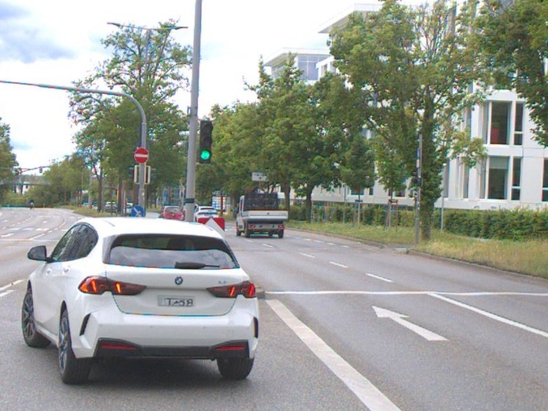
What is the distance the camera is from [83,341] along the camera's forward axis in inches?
377

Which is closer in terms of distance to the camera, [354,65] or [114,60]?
[354,65]

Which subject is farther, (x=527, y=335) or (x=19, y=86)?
(x=19, y=86)

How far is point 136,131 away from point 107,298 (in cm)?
4031

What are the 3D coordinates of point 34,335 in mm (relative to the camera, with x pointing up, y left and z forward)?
(-1552, 2996, 14075)

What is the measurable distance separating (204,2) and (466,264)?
12695 mm

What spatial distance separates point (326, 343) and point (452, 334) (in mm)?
2036

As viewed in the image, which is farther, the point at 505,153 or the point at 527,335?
the point at 505,153

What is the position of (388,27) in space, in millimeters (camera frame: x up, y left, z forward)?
(7139, -4794, 48072)

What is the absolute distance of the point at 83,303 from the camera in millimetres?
9637

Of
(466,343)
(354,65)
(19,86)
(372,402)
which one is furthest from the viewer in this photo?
(354,65)

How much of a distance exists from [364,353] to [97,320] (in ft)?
14.6

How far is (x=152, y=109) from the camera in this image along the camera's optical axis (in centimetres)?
4986

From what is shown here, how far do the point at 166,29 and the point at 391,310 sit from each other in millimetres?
47598

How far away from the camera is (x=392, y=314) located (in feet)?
58.4

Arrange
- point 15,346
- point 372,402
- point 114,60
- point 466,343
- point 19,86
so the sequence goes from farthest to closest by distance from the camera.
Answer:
1. point 114,60
2. point 19,86
3. point 466,343
4. point 15,346
5. point 372,402

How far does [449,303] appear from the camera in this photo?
19.6 metres

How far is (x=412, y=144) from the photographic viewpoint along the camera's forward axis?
1962 inches

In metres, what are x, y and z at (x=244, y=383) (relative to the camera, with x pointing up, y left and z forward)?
(-1.54, 0.27, 10.28)

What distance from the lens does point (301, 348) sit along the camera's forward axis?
13.4 meters

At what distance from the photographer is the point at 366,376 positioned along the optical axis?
439 inches

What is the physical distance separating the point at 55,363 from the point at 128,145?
38.0m

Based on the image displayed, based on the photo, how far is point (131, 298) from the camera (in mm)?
9557
